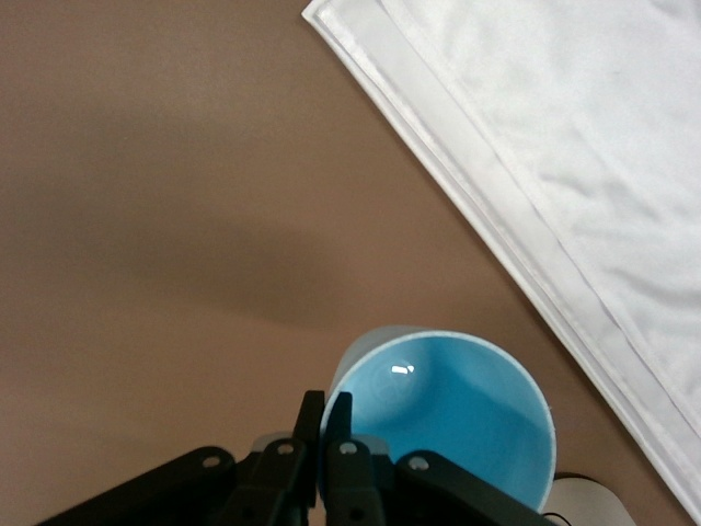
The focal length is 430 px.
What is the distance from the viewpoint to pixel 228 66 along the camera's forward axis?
0.30m

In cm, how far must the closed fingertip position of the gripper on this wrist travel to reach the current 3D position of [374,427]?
5.9

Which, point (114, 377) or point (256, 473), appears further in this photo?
point (114, 377)

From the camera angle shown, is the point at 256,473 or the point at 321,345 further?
the point at 321,345

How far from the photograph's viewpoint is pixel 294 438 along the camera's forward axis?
4.91 inches

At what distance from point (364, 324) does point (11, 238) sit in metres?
0.28

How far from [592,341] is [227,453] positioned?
310 mm

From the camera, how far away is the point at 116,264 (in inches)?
12.92

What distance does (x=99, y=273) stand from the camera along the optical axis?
33.0 cm

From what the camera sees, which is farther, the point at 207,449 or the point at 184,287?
the point at 184,287

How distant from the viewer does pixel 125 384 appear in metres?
0.35

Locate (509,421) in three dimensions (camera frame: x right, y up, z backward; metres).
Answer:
(0.063, -0.062, -0.169)

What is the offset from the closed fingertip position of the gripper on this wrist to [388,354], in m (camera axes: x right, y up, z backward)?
(0.029, 0.016, -0.061)

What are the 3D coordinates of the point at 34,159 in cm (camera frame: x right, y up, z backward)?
(-23.6, 8.0, -31.1)

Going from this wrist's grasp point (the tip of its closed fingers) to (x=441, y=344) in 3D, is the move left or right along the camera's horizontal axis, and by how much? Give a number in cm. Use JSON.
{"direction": "right", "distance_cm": 5.4}

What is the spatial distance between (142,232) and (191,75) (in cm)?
12.1

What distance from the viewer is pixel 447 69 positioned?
0.953 feet

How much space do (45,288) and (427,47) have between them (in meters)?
0.34

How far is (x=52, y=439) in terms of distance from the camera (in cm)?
36.9

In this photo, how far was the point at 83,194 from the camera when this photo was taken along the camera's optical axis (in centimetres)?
31.6

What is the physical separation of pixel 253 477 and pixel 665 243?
0.34 metres

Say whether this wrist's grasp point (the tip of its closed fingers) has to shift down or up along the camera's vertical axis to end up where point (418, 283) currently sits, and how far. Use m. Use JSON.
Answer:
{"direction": "up", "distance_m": 0.050}

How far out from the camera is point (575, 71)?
0.28m

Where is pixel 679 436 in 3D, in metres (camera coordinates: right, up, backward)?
(0.274, -0.142, -0.355)

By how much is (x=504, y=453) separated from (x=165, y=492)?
127 millimetres
